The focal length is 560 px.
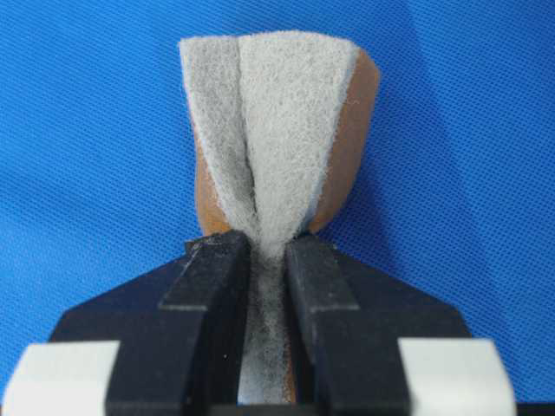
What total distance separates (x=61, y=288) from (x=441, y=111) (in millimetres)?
133

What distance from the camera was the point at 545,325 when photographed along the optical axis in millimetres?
176

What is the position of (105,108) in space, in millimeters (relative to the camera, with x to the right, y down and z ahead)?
(-55, -35, 182)

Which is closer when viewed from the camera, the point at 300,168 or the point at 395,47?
the point at 300,168

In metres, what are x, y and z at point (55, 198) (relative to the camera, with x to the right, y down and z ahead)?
(-0.068, -0.006, 0.176)

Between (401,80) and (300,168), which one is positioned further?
(401,80)

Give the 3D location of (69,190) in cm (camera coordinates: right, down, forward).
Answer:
(-6.4, -0.8, 17.7)

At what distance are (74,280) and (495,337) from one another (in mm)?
131

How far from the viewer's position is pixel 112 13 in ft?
0.618

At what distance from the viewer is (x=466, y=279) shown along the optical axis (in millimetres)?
178

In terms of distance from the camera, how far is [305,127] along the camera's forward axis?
0.473 ft

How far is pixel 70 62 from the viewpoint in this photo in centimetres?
18.4

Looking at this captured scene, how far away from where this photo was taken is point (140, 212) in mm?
177

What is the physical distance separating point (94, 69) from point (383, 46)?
0.316 feet

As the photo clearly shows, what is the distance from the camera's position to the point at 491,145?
0.185 m

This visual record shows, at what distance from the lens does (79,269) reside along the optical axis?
17.2 cm

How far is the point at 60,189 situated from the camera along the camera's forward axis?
177 mm

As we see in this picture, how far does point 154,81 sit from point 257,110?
0.052 metres

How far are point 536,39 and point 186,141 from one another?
0.123m

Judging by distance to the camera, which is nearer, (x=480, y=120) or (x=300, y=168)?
(x=300, y=168)

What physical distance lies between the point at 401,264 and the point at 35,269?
113mm
